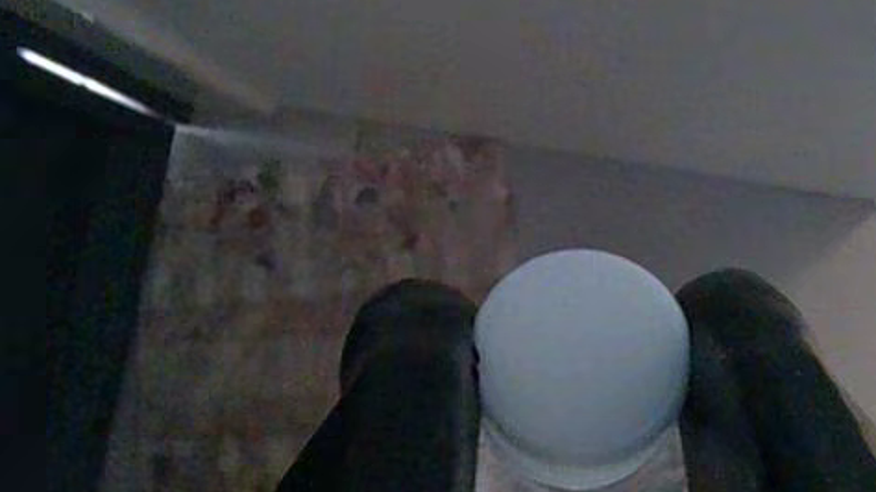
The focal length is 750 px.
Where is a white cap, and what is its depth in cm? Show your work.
Position in the image: (579, 333)
Opposite edges: (582, 250), (582, 489)
Span in pixels = 489 - 250 = 239 px
Real span ≈ 2.9 cm
Depth = focal length * real span / span in pixels = 750 * 2.9 / 239 = 9.1 cm
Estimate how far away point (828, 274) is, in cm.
62.2
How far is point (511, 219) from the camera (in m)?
0.664
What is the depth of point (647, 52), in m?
0.384
